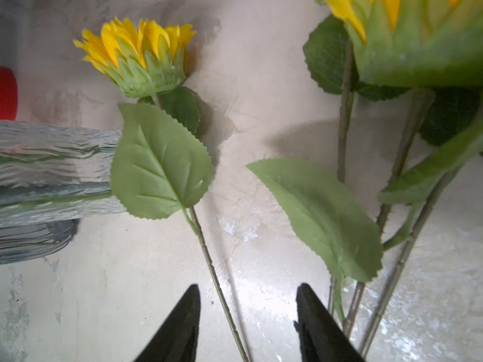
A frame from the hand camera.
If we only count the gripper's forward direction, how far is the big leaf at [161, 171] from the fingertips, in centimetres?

5.4 cm

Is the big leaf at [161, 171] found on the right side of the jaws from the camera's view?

no

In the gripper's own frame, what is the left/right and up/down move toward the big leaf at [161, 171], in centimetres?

left 5.3 cm / up 3.3 cm

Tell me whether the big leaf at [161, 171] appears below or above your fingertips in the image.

above

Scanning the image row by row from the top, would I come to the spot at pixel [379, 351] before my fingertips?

no

